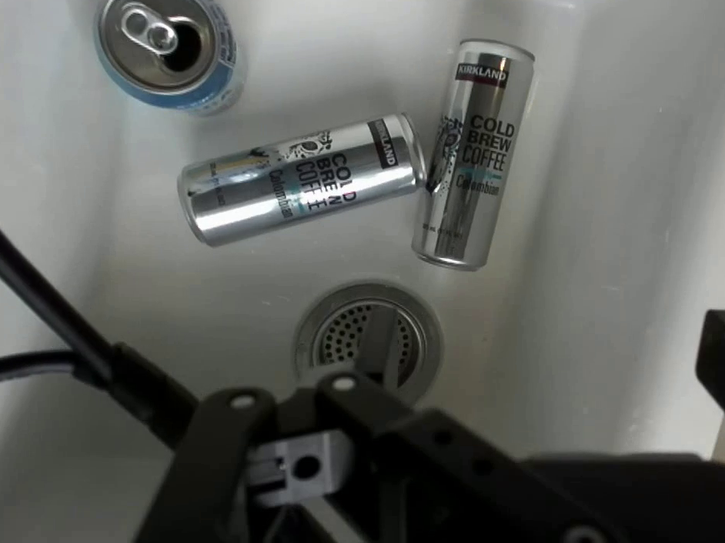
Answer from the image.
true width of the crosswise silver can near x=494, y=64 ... 6 cm
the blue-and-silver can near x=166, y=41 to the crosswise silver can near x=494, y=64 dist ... 20 cm
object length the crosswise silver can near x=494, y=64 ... 16 cm
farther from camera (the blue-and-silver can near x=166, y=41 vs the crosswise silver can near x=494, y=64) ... the crosswise silver can
